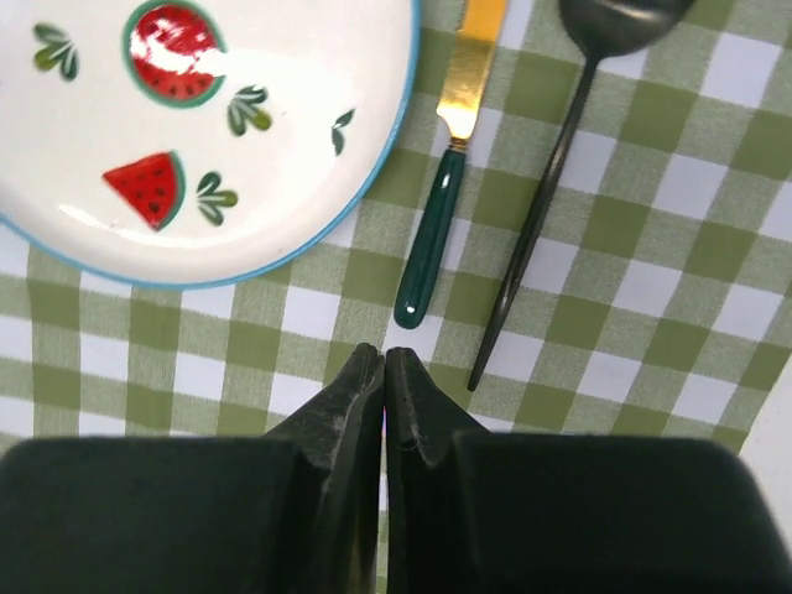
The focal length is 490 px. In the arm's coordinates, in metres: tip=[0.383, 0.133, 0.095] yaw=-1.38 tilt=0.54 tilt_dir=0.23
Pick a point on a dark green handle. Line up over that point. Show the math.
Dark green handle: pixel (422, 269)
Where the gripper would land: (391, 276)
Offset right in the image ~ 0.013 m
Offset up in the image ~ 0.007 m
Image right, in the arm's axes = (cos(yaw), sin(yaw)) = (cos(-1.38), sin(-1.38)) = (0.190, -0.982)
Image up, in the arm's axes = (-sin(yaw), cos(yaw)) = (0.982, 0.190)
Move = offset right * image right + offset up * image up = 0.013 * (0.190, -0.982) + 0.007 * (0.982, 0.190) = (0.009, -0.011) m
New position = tip + move = (0.383, 0.133) + (0.009, -0.011) = (0.392, 0.122) m
Length of the move = sqrt(0.009**2 + (-0.011)**2) = 0.014 m
Lined up before the move (within 0.02 m)? 0.014 < 0.02, so yes
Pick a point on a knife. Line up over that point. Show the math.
Knife: pixel (477, 36)
Where the gripper would land: (391, 276)
Offset right in the image ~ 0.033 m
Offset up in the image ~ 0.101 m
Image right, in the arm's axes = (cos(yaw), sin(yaw)) = (cos(-1.38), sin(-1.38)) = (0.190, -0.982)
Image up, in the arm's axes = (-sin(yaw), cos(yaw)) = (0.982, 0.190)
Move = offset right * image right + offset up * image up = 0.033 * (0.190, -0.982) + 0.101 * (0.982, 0.190) = (0.105, -0.013) m
New position = tip + move = (0.383, 0.133) + (0.105, -0.013) = (0.488, 0.120) m
Length of the move = sqrt(0.105**2 + (-0.013)**2) = 0.106 m
Lined up before the move (within 0.02 m)? 0.106 >= 0.02, so no
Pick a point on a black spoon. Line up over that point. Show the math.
Black spoon: pixel (606, 27)
Where the gripper would land: (391, 276)
Offset right in the image ~ 0.081 m
Offset up in the image ~ 0.103 m
Image right, in the arm's axes = (cos(yaw), sin(yaw)) = (cos(-1.38), sin(-1.38)) = (0.190, -0.982)
Image up, in the arm's axes = (-sin(yaw), cos(yaw)) = (0.982, 0.190)
Move = offset right * image right + offset up * image up = 0.081 * (0.190, -0.982) + 0.103 * (0.982, 0.190) = (0.117, -0.060) m
New position = tip + move = (0.383, 0.133) + (0.117, -0.060) = (0.500, 0.073) m
Length of the move = sqrt(0.117**2 + (-0.060)**2) = 0.131 m
Lined up before the move (within 0.02 m)? 0.131 >= 0.02, so no
